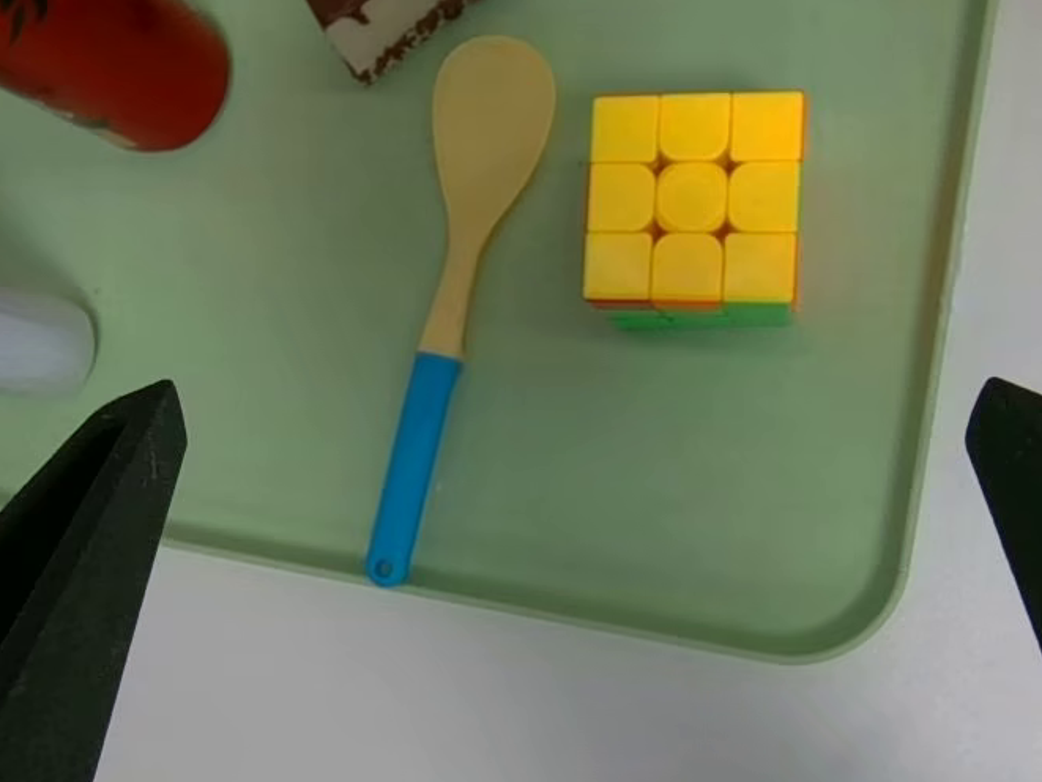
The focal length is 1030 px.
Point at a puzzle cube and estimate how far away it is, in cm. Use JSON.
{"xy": [697, 153], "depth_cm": 26.9}
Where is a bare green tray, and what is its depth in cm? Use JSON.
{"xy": [675, 480], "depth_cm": 32.5}
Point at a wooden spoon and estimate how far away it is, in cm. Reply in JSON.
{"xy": [494, 82], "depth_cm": 32.9}
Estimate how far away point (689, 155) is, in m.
0.270
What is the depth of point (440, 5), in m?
0.332
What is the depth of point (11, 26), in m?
0.272
